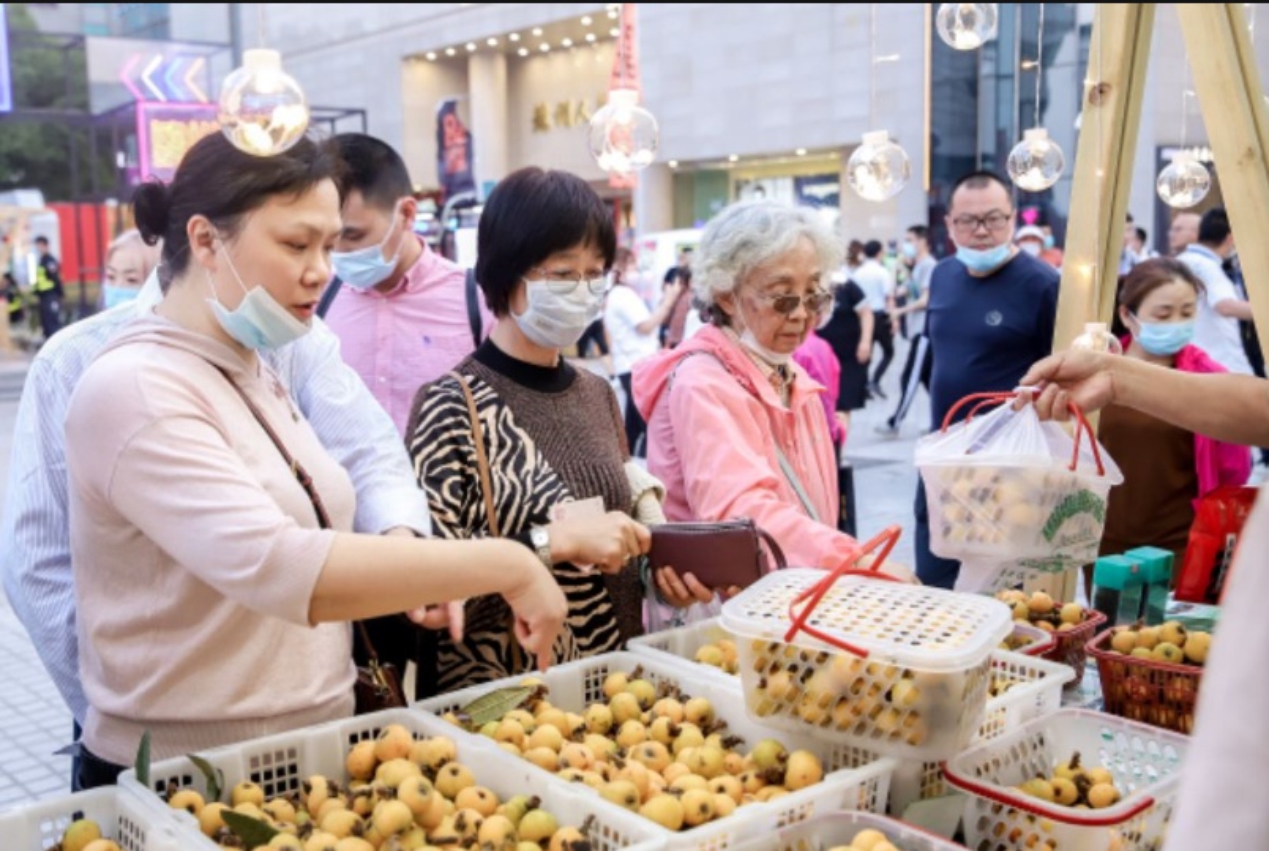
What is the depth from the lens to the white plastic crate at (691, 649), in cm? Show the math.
Edges: (629, 642), (739, 683)
Real size parallel to the image plane ~ 22.9 cm
Size in the image = sqrt((739 - 629)**2 + (683 - 642)**2) = 117 px
Focal length ~ 1200 px
Depth = focal length * real size / size in the image = 1200 * 22.9 / 117 = 234.9 cm
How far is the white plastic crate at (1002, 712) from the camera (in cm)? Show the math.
Edges: (888, 808), (1071, 666)
Real size parallel to the image plane ~ 38.7 cm
Size in the image = sqrt((1071 - 888)**2 + (808 - 666)**2) = 232 px
Depth = focal length * real size / size in the image = 1200 * 38.7 / 232 = 200.2 cm
